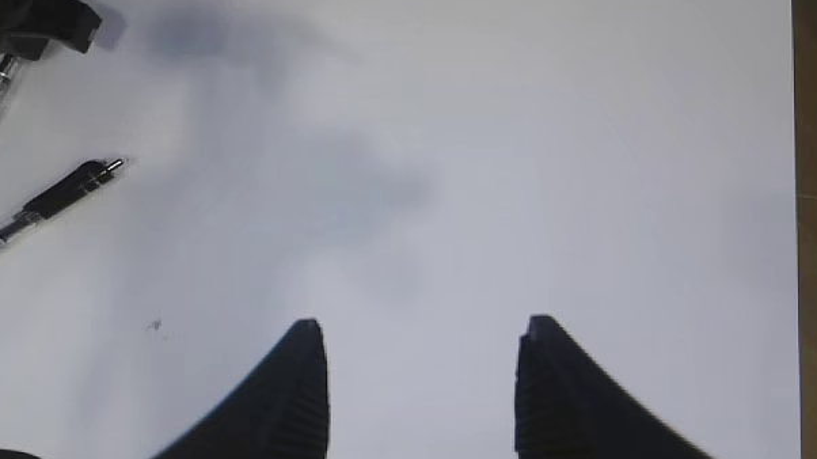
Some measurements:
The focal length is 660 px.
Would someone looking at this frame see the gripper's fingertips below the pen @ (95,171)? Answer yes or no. Yes.
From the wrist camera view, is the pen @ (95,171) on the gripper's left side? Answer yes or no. Yes.
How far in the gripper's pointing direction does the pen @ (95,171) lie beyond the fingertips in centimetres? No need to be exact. 26cm.
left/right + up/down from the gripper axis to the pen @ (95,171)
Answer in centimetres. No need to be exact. Left 18cm, down 7cm.
